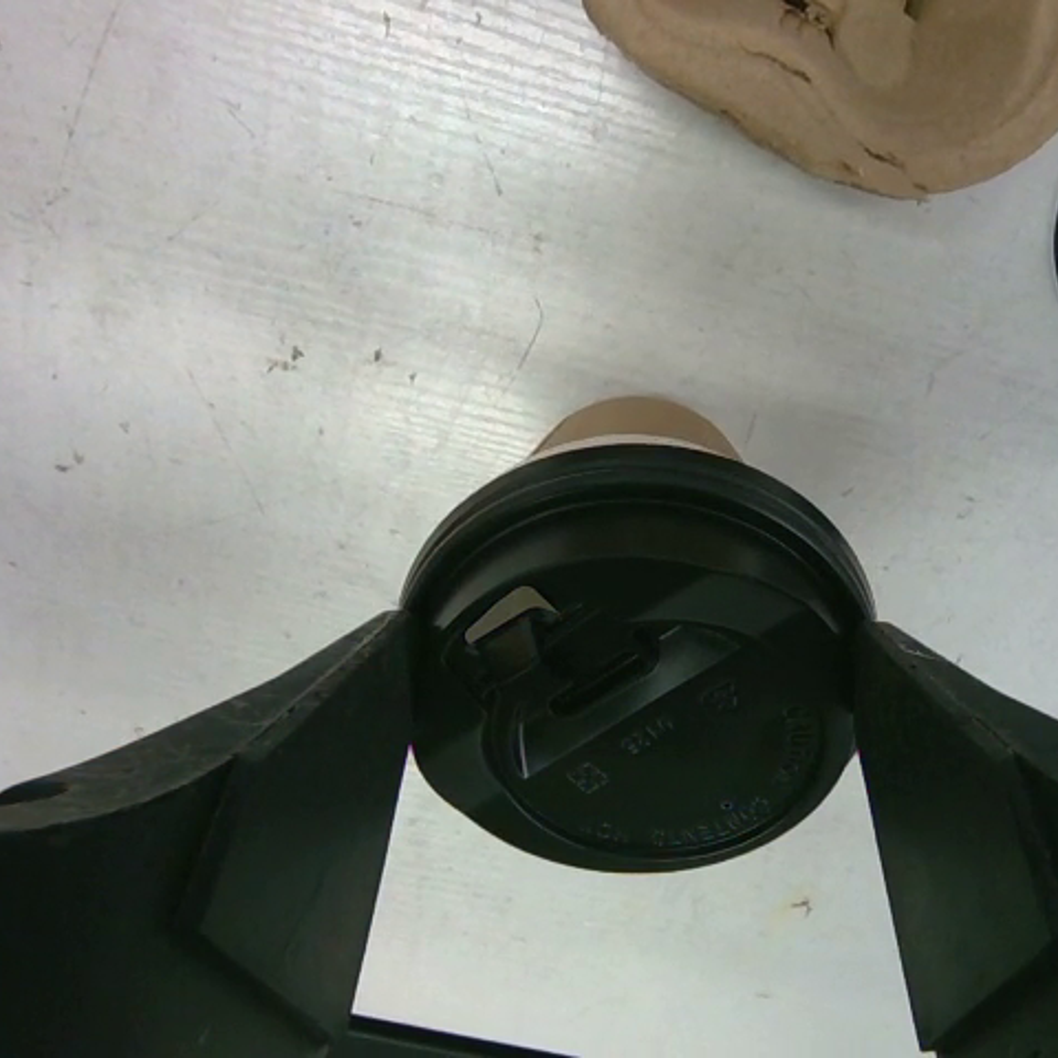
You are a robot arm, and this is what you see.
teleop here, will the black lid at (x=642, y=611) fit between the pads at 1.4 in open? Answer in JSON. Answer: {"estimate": false}
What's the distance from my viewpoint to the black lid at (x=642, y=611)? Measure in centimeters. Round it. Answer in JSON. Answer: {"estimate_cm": 14}
